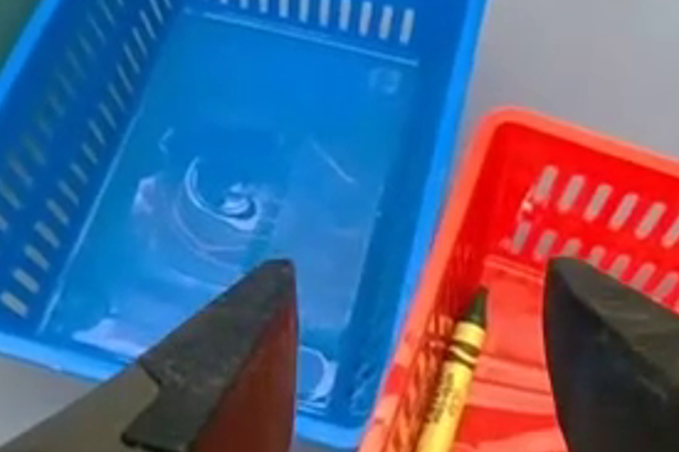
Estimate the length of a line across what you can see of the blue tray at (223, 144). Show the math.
True size ≈ 11.1 cm
Edge pixels: (6, 69), (443, 192)
Size in pixels = √((443 - 6)² + (192 - 69)²) = 454 px
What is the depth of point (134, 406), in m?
0.07
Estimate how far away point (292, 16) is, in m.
0.27
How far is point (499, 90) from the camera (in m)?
0.27
